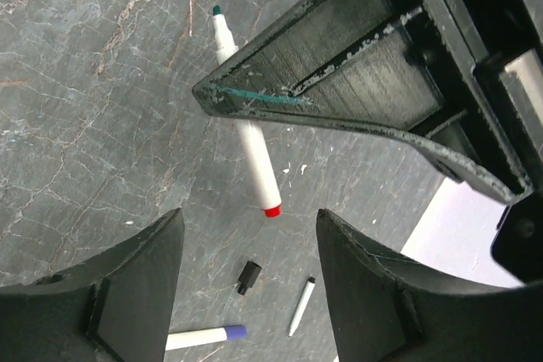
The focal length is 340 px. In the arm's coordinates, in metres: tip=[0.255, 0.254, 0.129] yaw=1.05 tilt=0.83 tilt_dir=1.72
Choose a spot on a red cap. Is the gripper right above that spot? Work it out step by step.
Red cap: at (272, 212)
Spot straight below the gripper: (138, 147)
Offset right in the image ≈ 0.005 m
Offset up in the image ≈ 0.004 m
Image right, in the arm's axes = (cos(yaw), sin(yaw)) = (cos(1.05), sin(1.05)) = (0.498, 0.867)
Image up, in the arm's axes = (-sin(yaw), cos(yaw)) = (-0.867, 0.498)
Move = offset right · image right + offset up · image up = 0.005 · (0.498, 0.867) + 0.004 · (-0.867, 0.498) = (-0.001, 0.006) m
Goal = tip + move = (0.255, 0.254) + (-0.001, 0.006) = (0.254, 0.260) m
Length of the move = √((-0.001)² + 0.006²) = 0.006 m
Lined up (within 0.02 m)? 0.006 < 0.02, so yes
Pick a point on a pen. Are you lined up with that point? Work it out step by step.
Pen: at (308, 288)
Spot straight below the gripper: (138, 147)
Offset right in the image ≈ 0.185 m
Offset up in the image ≈ -0.224 m
Image right, in the arm's axes = (cos(yaw), sin(yaw)) = (cos(1.05), sin(1.05)) = (0.498, 0.867)
Image up, in the arm's axes = (-sin(yaw), cos(yaw)) = (-0.867, 0.498)
Move = offset right · image right + offset up · image up = 0.185 · (0.498, 0.867) + (-0.224) · (-0.867, 0.498) = (0.286, 0.049) m
Goal = tip + move = (0.255, 0.254) + (0.286, 0.049) = (0.541, 0.303) m
Length of the move = √(0.286² + 0.049²) = 0.290 m
Lined up (within 0.02 m)? 0.290 ≥ 0.02, so no
